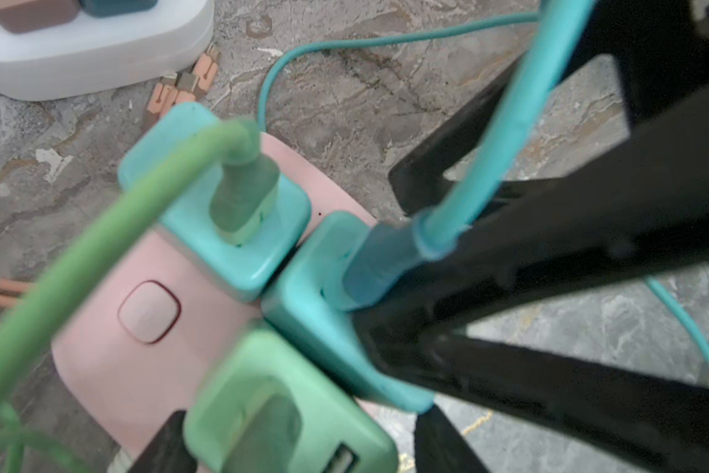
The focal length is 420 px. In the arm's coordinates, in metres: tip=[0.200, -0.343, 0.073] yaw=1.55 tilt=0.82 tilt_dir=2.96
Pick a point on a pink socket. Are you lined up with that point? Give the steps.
Pink socket: at (108, 362)
Going straight down, the gripper lands at: (301, 429)
Gap right in the picture ≈ -0.047 m
Gap up in the picture ≈ 0.014 m
Picture right, in the arm's axes = (cos(yaw), sin(yaw)) = (cos(1.55), sin(1.55)) = (0.021, 1.000)
Picture up, in the arm's axes = (-sin(yaw), cos(yaw)) = (-1.000, 0.021)
Move = gap right × picture right + gap up × picture up = -0.047 × (0.021, 1.000) + 0.014 × (-1.000, 0.021) = (-0.015, -0.047) m
Target = tip + move = (0.200, -0.343) + (-0.015, -0.047) = (0.185, -0.390) m
Distance to move = √((-0.015)² + (-0.047)²) = 0.049 m
Lined up (within 0.02 m)? 0.049 ≥ 0.02, so no
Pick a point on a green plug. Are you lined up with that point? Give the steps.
Green plug: at (236, 382)
Going straight down, the gripper lands at: (301, 429)
Gap right in the picture ≈ -0.015 m
Gap up in the picture ≈ 0.011 m
Picture right, in the arm's axes = (cos(yaw), sin(yaw)) = (cos(1.55), sin(1.55)) = (0.021, 1.000)
Picture up, in the arm's axes = (-sin(yaw), cos(yaw)) = (-1.000, 0.021)
Move = gap right × picture right + gap up × picture up = -0.015 × (0.021, 1.000) + 0.011 × (-1.000, 0.021) = (-0.011, -0.015) m
Target = tip + move = (0.200, -0.343) + (-0.011, -0.015) = (0.189, -0.358) m
Distance to move = √((-0.011)² + (-0.015)²) = 0.019 m
Lined up (within 0.02 m)? 0.019 < 0.02, so yes
